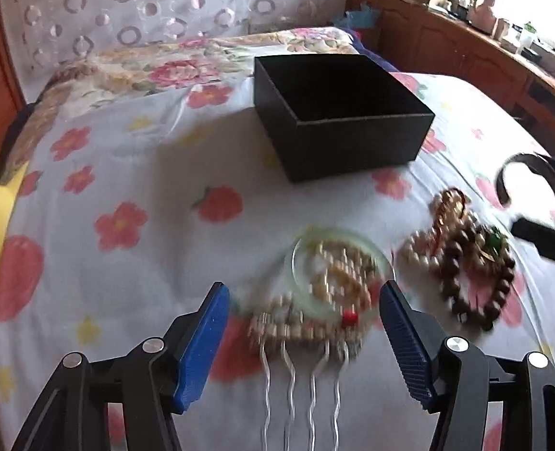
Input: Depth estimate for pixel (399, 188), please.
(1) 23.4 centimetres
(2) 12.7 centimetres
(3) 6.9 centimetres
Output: 1
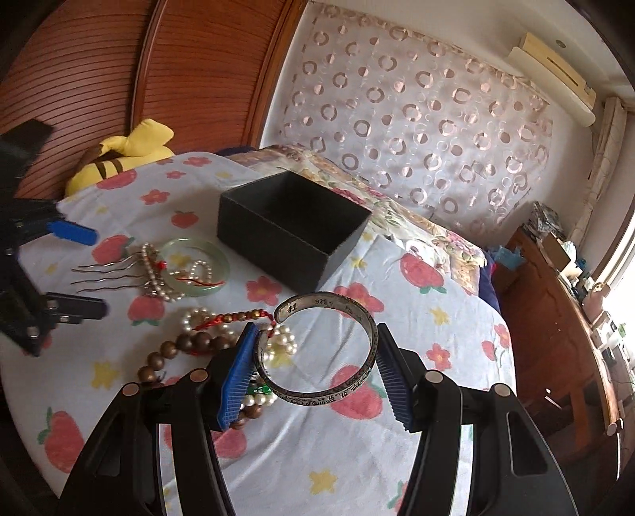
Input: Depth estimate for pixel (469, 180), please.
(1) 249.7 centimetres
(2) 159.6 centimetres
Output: 2
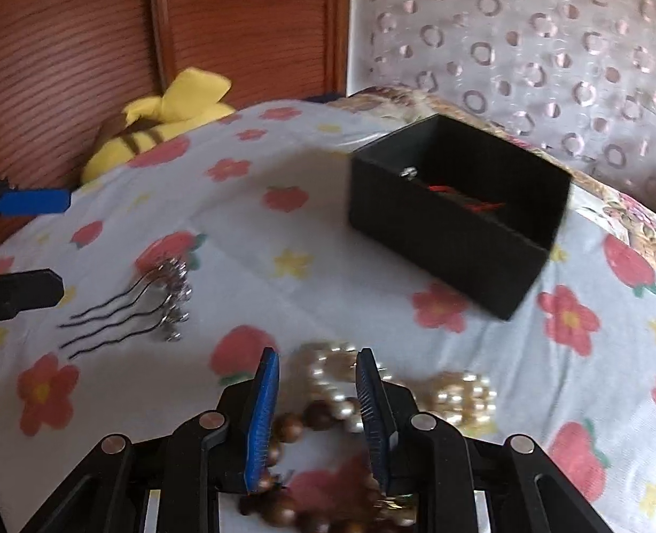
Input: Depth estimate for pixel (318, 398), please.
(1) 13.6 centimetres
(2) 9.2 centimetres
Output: 1
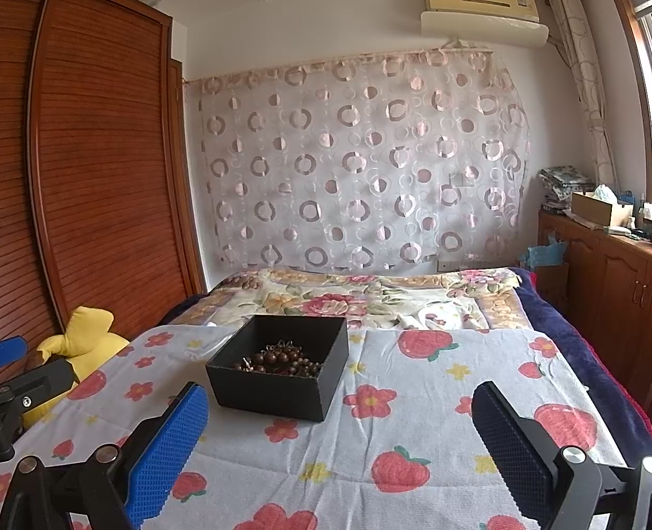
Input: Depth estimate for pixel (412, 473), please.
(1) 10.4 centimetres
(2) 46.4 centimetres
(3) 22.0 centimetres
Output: 3
